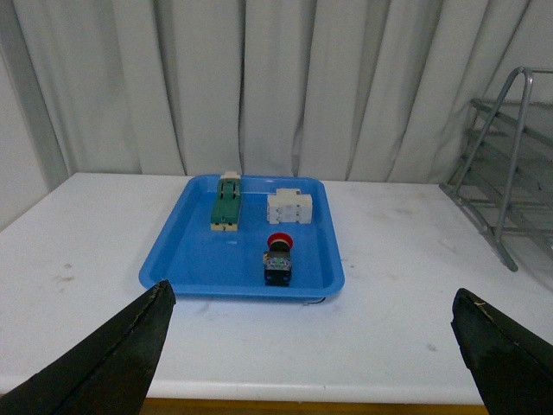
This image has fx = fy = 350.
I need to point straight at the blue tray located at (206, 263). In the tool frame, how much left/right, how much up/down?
left: 11.2 cm, down: 24.9 cm
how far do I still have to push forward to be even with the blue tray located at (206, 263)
approx. 32.6 cm
